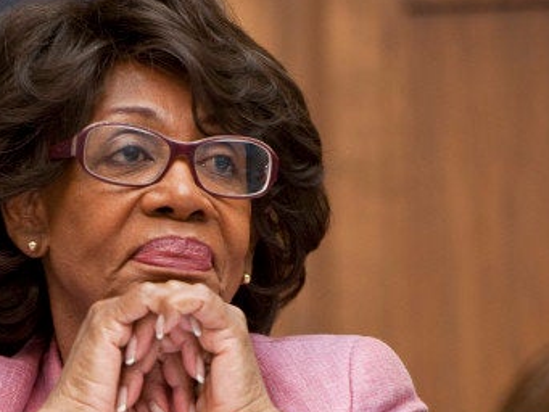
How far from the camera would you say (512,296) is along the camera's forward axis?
7.15 meters

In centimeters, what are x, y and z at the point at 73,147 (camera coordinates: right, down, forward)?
(-23, -7, 428)

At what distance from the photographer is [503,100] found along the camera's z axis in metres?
7.17

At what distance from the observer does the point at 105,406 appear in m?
4.11

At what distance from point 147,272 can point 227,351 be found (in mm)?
133

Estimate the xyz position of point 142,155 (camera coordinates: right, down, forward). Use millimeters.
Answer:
(-151, -58, 4227)

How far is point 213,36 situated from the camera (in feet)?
14.7

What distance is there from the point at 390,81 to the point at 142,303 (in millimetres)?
3187

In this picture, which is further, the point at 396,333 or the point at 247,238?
the point at 396,333

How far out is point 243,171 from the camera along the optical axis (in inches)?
171

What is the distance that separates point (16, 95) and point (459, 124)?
2.87 meters

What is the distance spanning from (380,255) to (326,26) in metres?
0.46

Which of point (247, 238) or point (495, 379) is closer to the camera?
point (247, 238)

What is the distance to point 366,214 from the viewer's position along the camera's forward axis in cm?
718

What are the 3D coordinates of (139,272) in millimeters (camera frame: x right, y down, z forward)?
(-155, 76, 4224)

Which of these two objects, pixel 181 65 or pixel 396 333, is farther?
pixel 396 333

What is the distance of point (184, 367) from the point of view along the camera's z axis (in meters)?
4.25

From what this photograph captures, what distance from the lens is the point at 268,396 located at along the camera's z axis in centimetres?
424

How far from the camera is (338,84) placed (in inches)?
285

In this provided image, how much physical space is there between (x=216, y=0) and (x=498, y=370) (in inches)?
104

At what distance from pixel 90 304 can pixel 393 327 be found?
281cm
